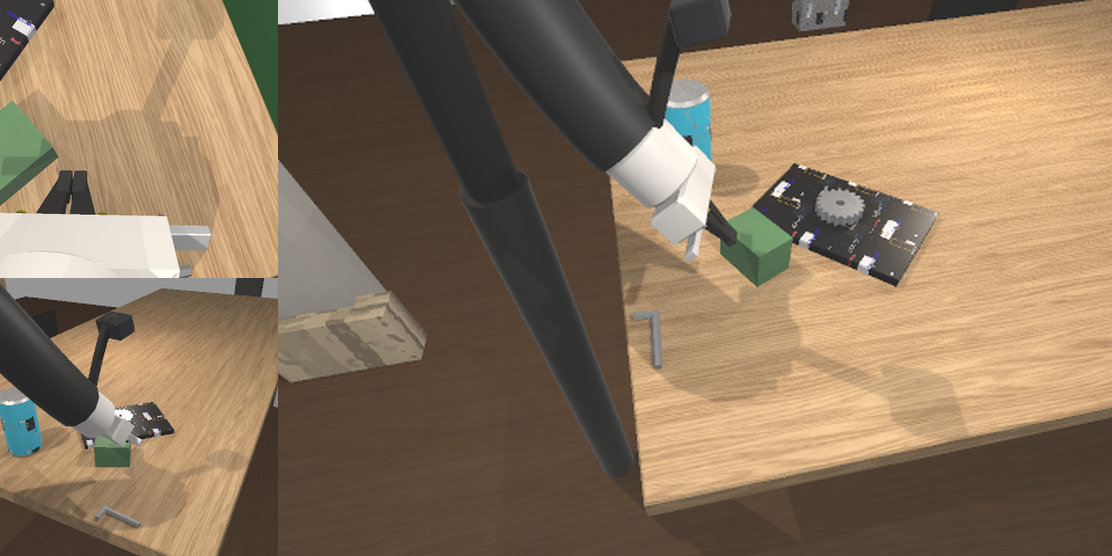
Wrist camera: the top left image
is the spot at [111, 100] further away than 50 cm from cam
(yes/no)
no
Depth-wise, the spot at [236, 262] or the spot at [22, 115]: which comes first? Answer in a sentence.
Looking at the spot at [236, 262] and the spot at [22, 115], the camera sits closer to the spot at [22, 115].
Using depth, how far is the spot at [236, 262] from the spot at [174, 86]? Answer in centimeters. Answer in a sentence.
The spot at [236, 262] and the spot at [174, 86] sit about 16.0 cm from each other.
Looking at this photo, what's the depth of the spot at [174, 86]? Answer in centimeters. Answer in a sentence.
In camera coordinates, the spot at [174, 86] has a depth of 29.3 cm.
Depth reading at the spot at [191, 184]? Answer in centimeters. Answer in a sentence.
Looking through the camera, the spot at [191, 184] is about 27.5 cm away.
